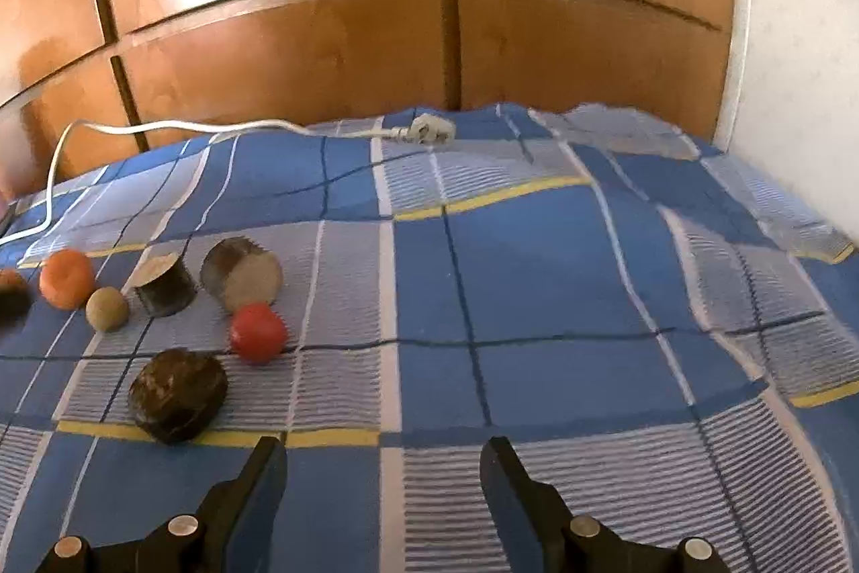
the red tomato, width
0.024 m, roughly.
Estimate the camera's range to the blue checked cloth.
Somewhere near 0.198 m.
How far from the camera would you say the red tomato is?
Approximately 0.169 m.
